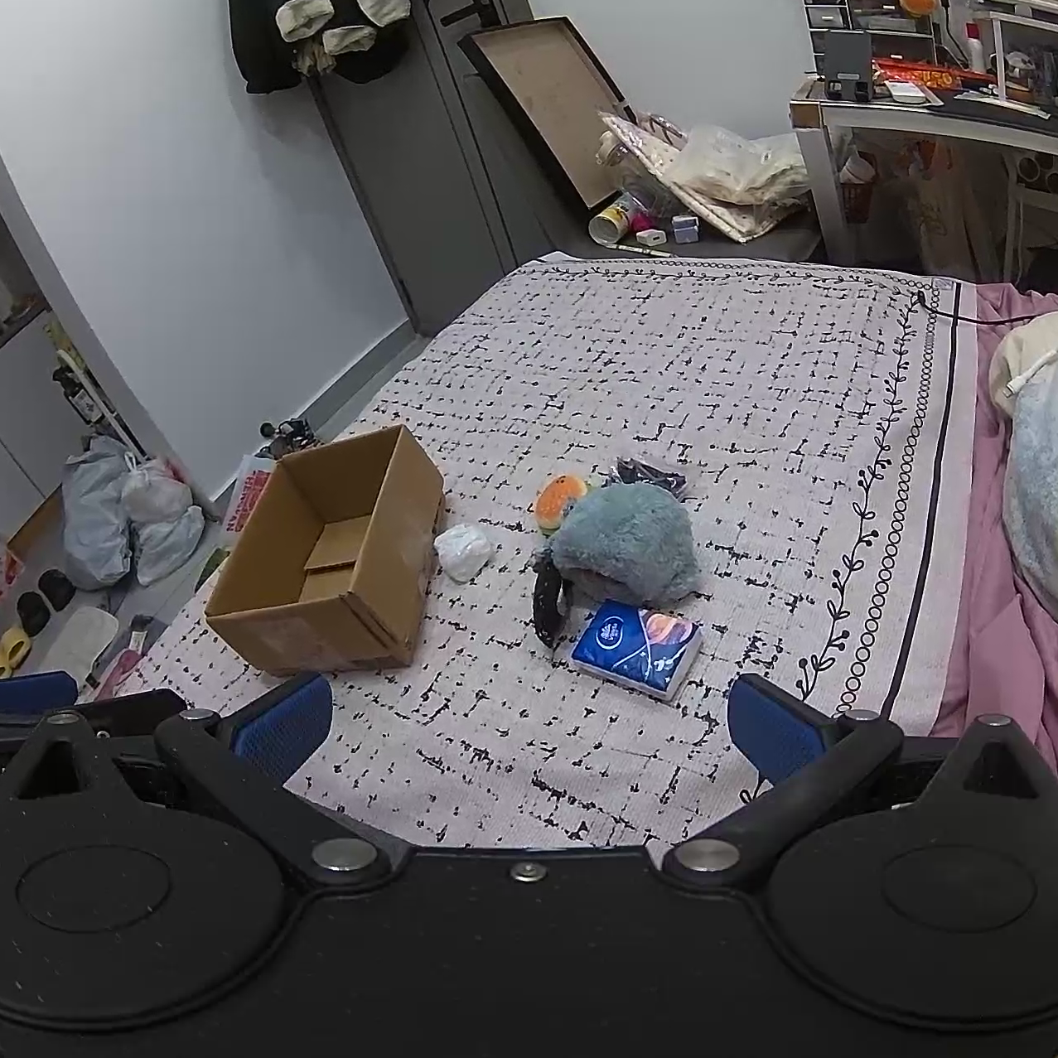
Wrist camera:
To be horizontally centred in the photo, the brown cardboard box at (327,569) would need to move right.
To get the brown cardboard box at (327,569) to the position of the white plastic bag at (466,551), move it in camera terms 0.148m to the right, 0.022m up and 0.073m back.
